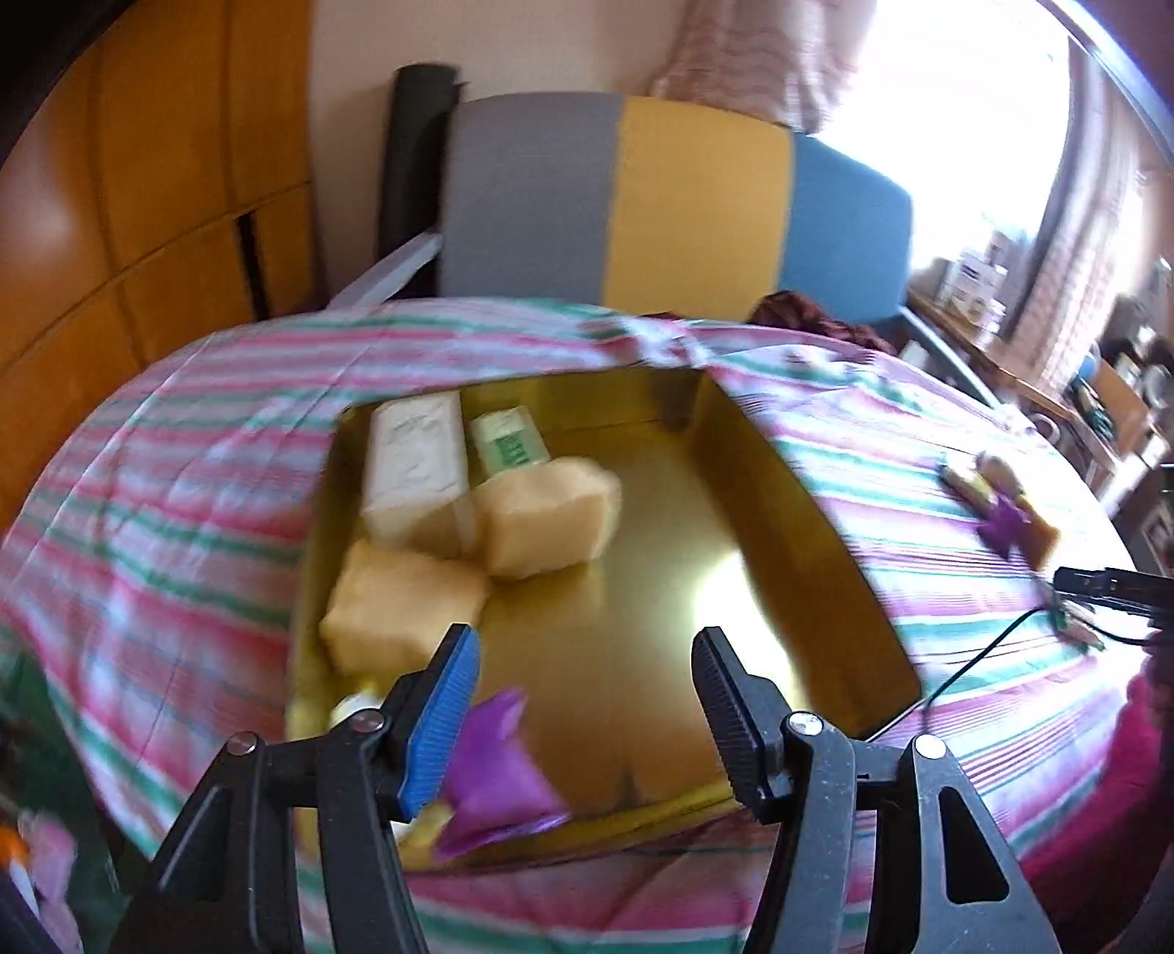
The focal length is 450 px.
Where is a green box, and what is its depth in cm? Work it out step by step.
Position in the image: (511, 439)
Edges: (475, 449), (538, 431)
Span in the image = √((538 − 475)² + (449 − 431)²) = 66 px
Actual span ≈ 4.2 cm
Distance from the camera = focal length × actual span / span in the image = 450 × 4.2 / 66 = 28.6 cm
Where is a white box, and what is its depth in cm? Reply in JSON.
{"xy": [419, 458], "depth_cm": 23.7}
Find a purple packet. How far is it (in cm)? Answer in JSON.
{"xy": [500, 778], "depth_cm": 14.7}
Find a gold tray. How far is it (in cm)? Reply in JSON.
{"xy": [808, 505], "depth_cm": 24.3}
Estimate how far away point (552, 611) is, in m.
0.237
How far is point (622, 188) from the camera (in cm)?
75.1
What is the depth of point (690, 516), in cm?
29.0
